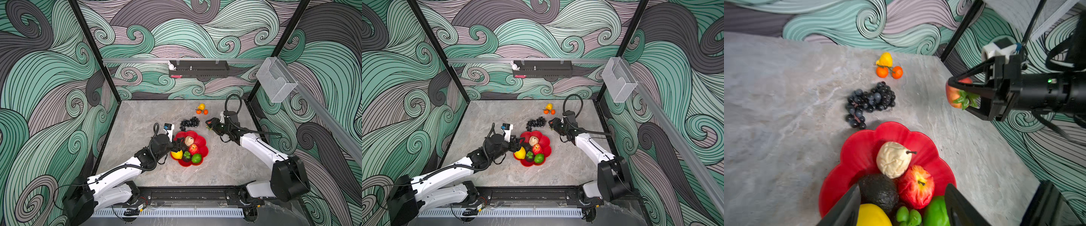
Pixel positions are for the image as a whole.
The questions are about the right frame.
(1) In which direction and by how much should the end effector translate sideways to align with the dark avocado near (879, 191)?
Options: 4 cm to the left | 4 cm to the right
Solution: 4 cm to the left
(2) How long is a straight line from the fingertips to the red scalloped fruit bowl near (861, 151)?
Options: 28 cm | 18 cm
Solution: 18 cm
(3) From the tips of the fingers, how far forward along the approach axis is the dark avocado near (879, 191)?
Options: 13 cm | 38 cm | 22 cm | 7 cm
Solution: 7 cm
